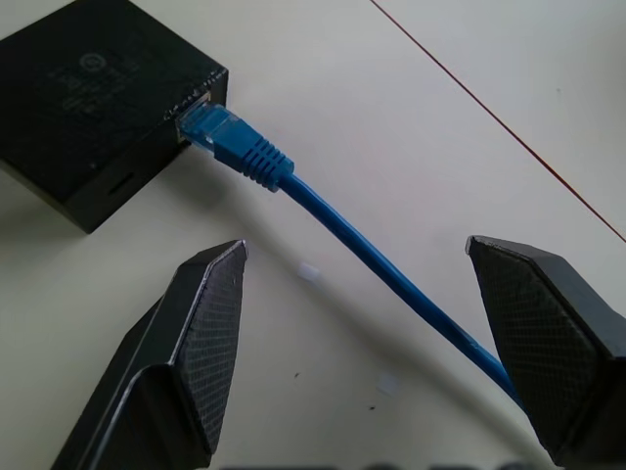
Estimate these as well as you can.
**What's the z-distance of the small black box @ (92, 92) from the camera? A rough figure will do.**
about 10 centimetres

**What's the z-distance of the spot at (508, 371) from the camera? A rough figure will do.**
about 8 centimetres

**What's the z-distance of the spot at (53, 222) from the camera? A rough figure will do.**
about 10 centimetres

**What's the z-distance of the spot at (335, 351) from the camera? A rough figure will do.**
about 11 centimetres

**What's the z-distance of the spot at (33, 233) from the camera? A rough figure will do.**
about 10 centimetres

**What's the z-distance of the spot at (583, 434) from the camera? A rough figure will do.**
about 6 centimetres

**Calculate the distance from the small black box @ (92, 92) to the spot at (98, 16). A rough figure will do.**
about 3 centimetres

